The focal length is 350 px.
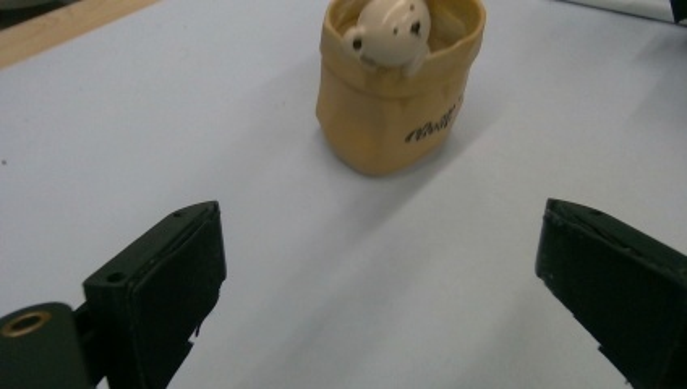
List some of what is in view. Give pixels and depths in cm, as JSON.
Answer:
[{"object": "cup", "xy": [396, 98], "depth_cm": 15.8}]

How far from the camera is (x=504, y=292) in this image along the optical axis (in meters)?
0.173

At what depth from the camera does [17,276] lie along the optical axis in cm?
17.9

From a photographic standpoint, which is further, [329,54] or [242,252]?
[242,252]

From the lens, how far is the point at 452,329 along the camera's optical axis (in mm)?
164

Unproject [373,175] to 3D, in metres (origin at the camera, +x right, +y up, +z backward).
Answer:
(0.017, 0.011, -0.210)

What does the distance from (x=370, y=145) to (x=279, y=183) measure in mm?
60

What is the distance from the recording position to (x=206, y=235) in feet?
0.272

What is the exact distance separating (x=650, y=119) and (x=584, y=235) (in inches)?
9.01

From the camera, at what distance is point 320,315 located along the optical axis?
0.552 ft

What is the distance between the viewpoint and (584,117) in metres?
0.234

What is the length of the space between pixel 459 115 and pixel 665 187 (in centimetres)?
12.5

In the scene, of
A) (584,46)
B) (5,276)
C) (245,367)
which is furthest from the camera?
(584,46)

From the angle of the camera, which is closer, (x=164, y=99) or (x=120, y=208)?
(x=120, y=208)

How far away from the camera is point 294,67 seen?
262 mm

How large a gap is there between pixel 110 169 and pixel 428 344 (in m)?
0.207

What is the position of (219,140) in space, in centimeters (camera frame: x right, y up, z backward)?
(-8.0, 3.5, -22.5)

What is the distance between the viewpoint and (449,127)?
203 mm
